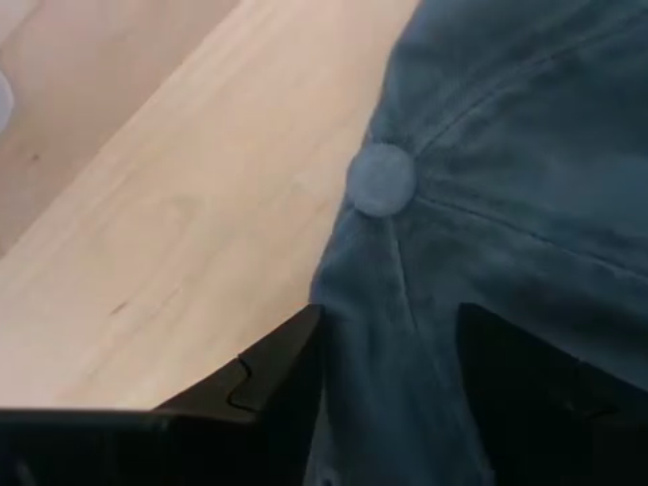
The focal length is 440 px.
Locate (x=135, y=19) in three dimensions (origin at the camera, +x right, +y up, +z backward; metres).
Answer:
(-0.054, 0.064, -0.128)

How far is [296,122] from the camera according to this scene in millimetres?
120

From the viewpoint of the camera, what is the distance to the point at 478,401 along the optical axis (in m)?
0.089

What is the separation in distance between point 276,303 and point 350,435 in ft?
0.128

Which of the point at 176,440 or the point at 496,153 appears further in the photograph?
the point at 496,153

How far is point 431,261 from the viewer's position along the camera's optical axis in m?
0.111

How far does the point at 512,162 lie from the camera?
10.9 centimetres

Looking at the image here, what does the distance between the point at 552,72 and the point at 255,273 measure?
0.093m

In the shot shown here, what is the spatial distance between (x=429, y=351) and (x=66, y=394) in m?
0.105

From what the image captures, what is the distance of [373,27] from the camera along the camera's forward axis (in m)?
0.117

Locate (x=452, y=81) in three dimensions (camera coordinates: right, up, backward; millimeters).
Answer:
(33, 41, -112)

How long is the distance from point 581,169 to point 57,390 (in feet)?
0.513

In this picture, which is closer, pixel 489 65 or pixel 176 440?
pixel 176 440

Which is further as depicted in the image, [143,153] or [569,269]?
[143,153]

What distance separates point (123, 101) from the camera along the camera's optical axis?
5.02 inches

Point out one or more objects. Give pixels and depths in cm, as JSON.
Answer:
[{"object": "hat", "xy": [550, 203], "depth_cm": 10.6}]

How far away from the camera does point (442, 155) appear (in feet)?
0.365

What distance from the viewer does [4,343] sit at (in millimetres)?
132
